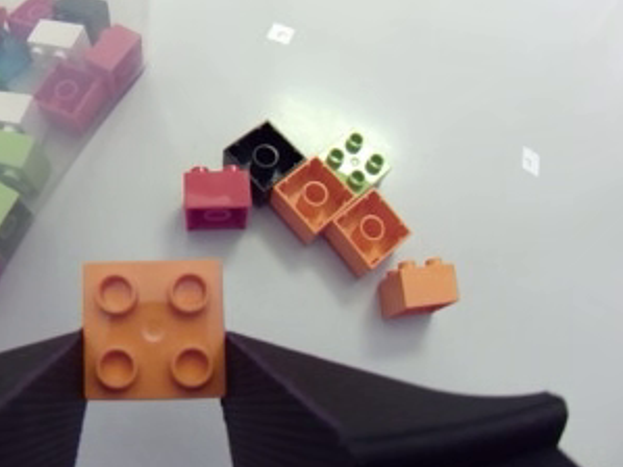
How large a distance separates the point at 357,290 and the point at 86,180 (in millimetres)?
161

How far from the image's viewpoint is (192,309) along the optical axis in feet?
0.303

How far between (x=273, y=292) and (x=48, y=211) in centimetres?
13.0

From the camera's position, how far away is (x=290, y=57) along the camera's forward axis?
29.6 centimetres

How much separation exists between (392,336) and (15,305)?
0.200 meters

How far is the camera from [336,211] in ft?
0.778

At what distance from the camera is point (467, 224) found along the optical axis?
0.921 ft

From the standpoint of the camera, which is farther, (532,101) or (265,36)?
(532,101)

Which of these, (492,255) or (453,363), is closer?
(453,363)

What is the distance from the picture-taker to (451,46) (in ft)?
1.090

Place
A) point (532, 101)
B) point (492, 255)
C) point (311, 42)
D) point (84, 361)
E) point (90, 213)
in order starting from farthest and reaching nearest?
point (532, 101), point (311, 42), point (492, 255), point (90, 213), point (84, 361)

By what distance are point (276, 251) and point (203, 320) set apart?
0.507ft

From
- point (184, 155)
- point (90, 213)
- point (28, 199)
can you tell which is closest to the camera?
point (28, 199)

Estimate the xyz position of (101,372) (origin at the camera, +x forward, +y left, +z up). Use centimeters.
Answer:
(8.3, 4.0, -2.8)

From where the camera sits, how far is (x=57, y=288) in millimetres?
216

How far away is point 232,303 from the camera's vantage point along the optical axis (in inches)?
9.23

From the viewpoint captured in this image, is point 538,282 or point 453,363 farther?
point 538,282

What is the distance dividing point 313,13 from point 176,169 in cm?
15.9

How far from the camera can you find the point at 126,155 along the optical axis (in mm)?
249

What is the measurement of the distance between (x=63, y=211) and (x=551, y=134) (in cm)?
34.2

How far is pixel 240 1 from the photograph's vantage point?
30.6cm

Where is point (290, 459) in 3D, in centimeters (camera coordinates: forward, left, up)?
(6.6, 0.1, -3.4)

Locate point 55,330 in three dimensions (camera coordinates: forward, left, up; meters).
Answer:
(0.209, 0.126, -0.051)
